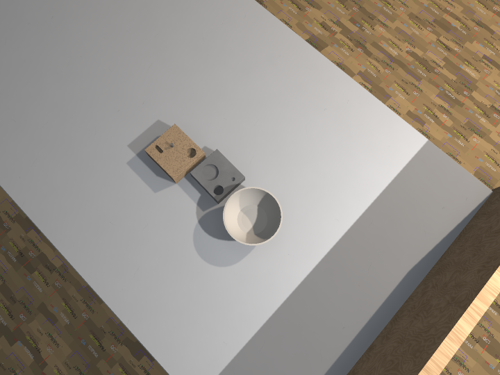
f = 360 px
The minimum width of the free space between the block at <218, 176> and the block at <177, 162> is 0.3 inches.
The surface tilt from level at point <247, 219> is 0°.
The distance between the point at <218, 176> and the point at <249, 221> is 4.3 inches.
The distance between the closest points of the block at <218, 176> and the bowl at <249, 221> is 0.8 inches.
